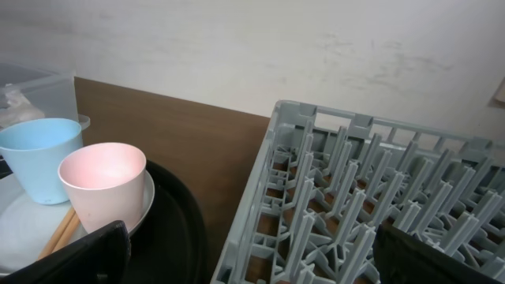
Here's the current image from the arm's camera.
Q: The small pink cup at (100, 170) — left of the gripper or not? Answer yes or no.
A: yes
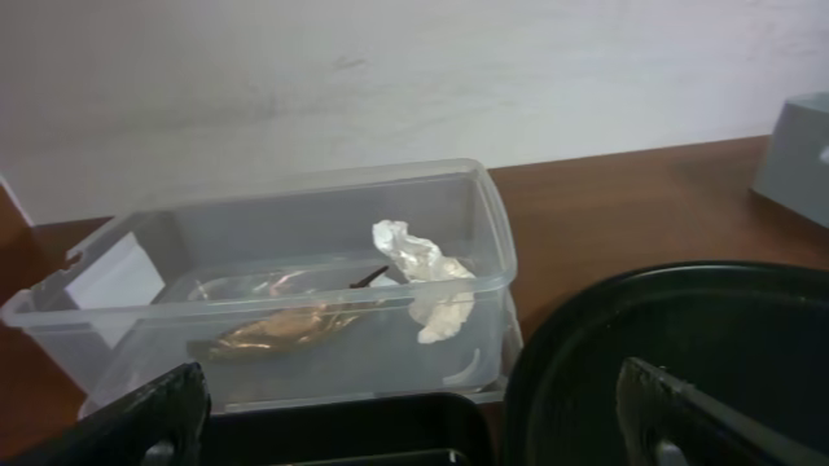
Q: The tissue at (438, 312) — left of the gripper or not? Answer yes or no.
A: no
